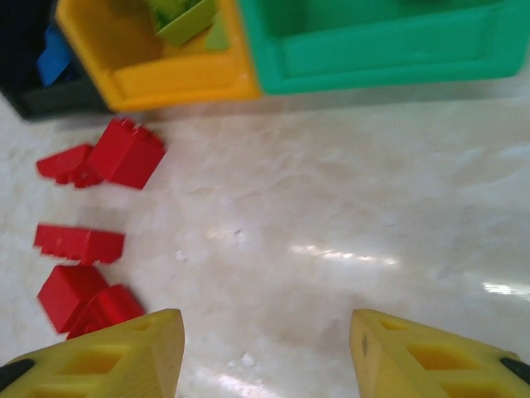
[request] If only the left half of the picture were kept, would the part of the black bin at pixel (x=50, y=99) be cropped out?
[reply] no
[request] Which half of the picture (left or right) would you mask so that the loose red bricks at pixel (x=125, y=152) stays visible?
[reply] right
[request] Sorting the image centre and the blue brick at pixel (x=54, y=56) by x ascending, which comes first, the object or the centre?
[reply] the object
